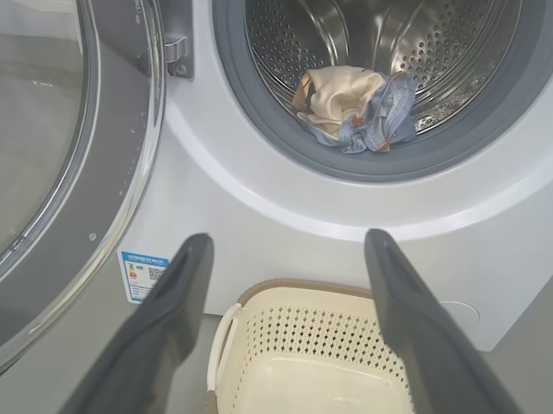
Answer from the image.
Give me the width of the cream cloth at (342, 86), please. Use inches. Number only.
3.3
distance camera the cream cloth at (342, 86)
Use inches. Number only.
16.6
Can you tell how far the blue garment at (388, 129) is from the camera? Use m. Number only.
0.430
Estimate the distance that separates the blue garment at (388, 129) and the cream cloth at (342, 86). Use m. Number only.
0.071
